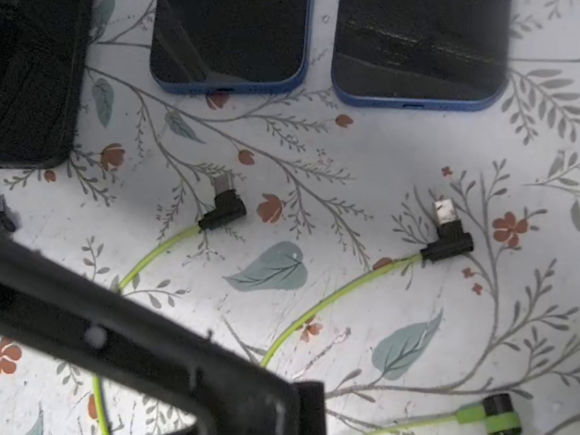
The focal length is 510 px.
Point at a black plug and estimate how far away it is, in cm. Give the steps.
Location: (454, 243)
Opposite edges: (435, 201), (449, 257)
Size in the image = √((449 - 435)² + (257 - 201)²) = 58 px
Physical size ≈ 2.1 cm
Depth = focal length × physical size / size in the image = 510 × 2.1 / 58 = 18.5 cm
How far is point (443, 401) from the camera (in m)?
0.190
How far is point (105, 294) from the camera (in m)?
0.070
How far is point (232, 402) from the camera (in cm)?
7.6
